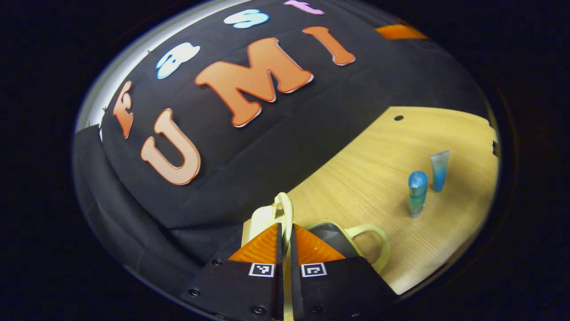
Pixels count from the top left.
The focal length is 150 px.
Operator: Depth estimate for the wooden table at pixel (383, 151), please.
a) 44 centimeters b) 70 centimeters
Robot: a) 44 centimeters
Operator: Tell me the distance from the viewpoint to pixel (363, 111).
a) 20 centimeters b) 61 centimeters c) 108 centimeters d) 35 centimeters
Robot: b) 61 centimeters
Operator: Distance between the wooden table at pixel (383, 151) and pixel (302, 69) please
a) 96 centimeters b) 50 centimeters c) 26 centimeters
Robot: b) 50 centimeters
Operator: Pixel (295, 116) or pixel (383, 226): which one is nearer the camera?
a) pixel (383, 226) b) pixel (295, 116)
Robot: a) pixel (383, 226)
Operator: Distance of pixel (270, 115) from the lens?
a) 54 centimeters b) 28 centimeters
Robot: a) 54 centimeters
